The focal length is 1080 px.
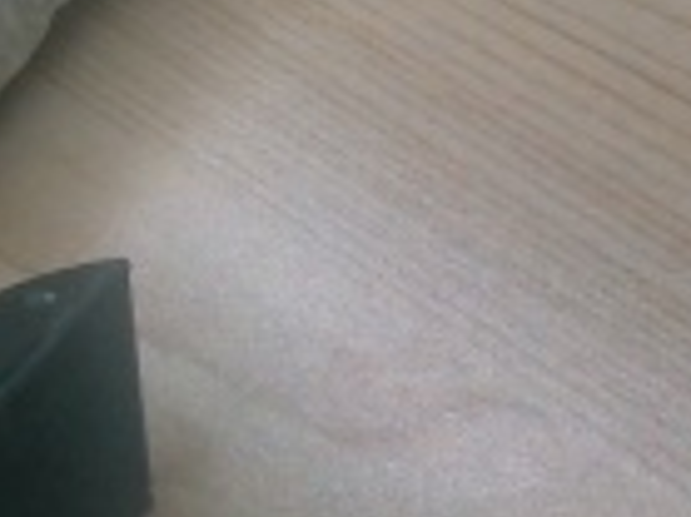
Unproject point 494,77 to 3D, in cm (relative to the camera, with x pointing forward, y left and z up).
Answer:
(12.3, -1.7, 2.1)

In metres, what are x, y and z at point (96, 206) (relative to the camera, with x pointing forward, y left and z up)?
(0.120, 0.026, 0.006)

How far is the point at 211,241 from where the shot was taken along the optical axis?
0.117m

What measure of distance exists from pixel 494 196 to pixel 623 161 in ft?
0.049

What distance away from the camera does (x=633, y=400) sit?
103mm

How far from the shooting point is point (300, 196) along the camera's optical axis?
0.118m

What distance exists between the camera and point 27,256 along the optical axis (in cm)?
11.8

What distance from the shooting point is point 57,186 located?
0.122m

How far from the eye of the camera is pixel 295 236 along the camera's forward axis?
11.6cm

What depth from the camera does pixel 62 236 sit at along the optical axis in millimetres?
119

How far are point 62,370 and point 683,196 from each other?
0.225 feet

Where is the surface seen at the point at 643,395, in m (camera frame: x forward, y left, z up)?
(0.103, -0.029, -0.013)

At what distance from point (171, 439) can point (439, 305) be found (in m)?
0.029

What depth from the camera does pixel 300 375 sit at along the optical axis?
108 millimetres

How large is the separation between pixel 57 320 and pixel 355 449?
0.037m

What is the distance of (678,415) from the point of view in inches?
4.00

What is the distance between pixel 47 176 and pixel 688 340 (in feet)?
0.232

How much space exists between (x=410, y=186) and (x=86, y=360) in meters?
0.049
